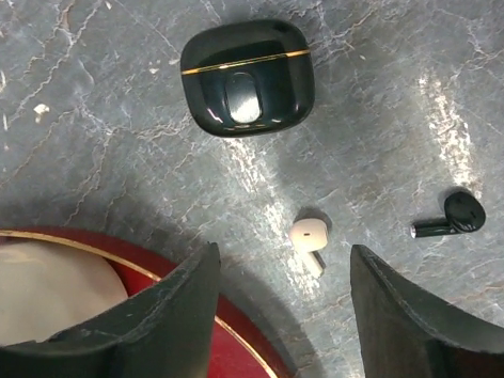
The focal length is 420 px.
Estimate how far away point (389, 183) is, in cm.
18.7
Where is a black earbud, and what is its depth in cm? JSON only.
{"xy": [450, 216], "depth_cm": 17.9}
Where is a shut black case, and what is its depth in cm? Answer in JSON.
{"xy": [247, 76], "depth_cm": 16.0}
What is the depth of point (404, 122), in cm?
17.8
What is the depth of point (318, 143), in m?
0.187
